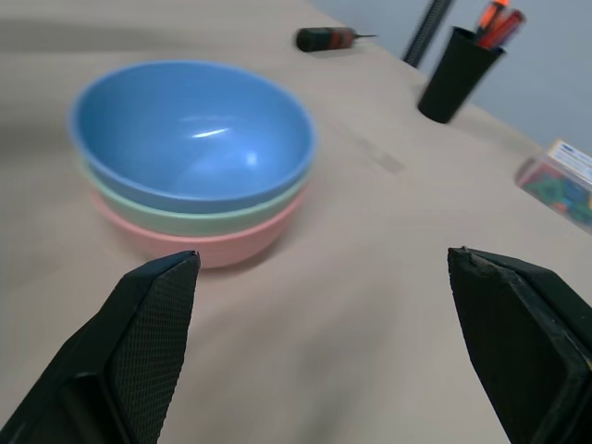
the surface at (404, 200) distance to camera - 0.369 meters
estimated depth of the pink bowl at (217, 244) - 0.200 meters
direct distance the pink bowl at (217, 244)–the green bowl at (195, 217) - 0.024 meters
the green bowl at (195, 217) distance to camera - 0.183 meters
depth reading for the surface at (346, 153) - 0.398 meters
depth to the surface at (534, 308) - 0.065 meters
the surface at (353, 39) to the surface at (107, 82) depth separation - 0.421 meters
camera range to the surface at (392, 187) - 0.379 meters
